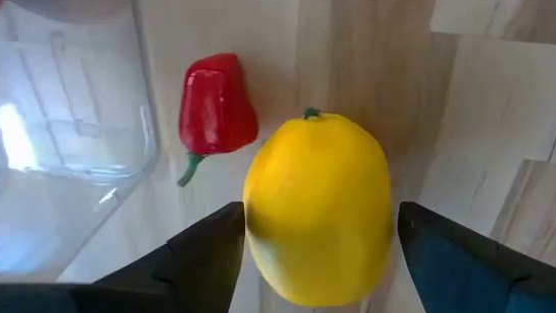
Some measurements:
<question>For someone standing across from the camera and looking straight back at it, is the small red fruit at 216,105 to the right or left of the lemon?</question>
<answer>right</answer>
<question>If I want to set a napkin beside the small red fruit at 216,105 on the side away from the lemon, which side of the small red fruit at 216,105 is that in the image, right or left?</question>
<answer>left</answer>
